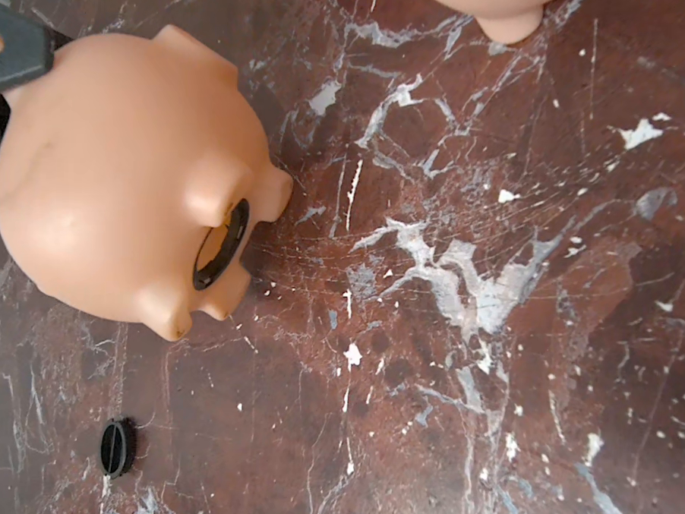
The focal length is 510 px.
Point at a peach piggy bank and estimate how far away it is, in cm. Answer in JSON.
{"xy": [135, 186], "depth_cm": 18.6}
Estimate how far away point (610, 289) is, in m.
0.173
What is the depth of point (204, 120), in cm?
19.7
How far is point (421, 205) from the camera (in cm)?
22.2
